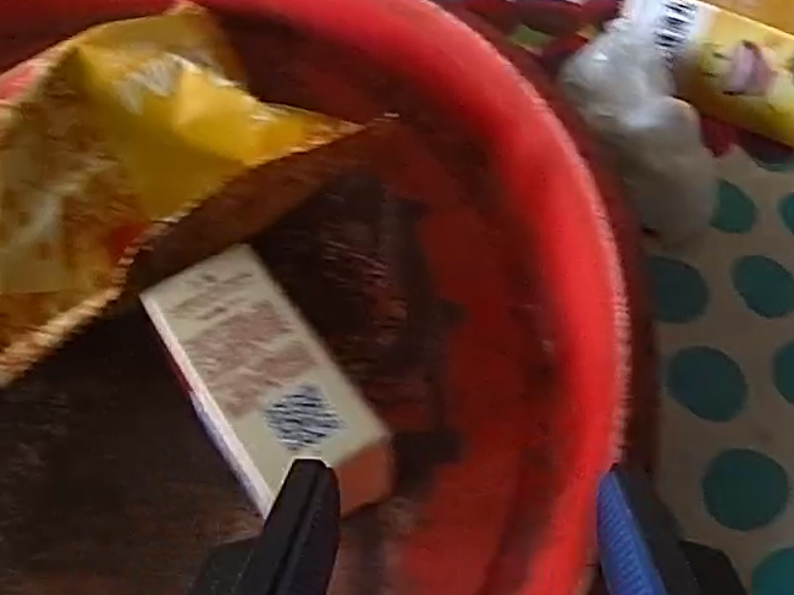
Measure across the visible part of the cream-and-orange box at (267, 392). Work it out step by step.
Physical size ≈ 3.1 cm
Edge pixels: (207, 430), (330, 354)
Size in the image = sqrt((330 - 207)^2 + (430 - 354)^2) = 145 px
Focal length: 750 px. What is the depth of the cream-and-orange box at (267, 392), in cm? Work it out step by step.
Depth = focal length * physical size / size in the image = 750 * 3.1 / 145 = 16.0 cm
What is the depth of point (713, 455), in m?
0.19
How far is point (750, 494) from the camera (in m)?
0.18
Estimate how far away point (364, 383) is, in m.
0.19
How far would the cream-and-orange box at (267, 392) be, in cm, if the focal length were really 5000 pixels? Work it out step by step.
Depth = focal length * physical size / size in the image = 5000 * 3.1 / 145 = 106.9 cm
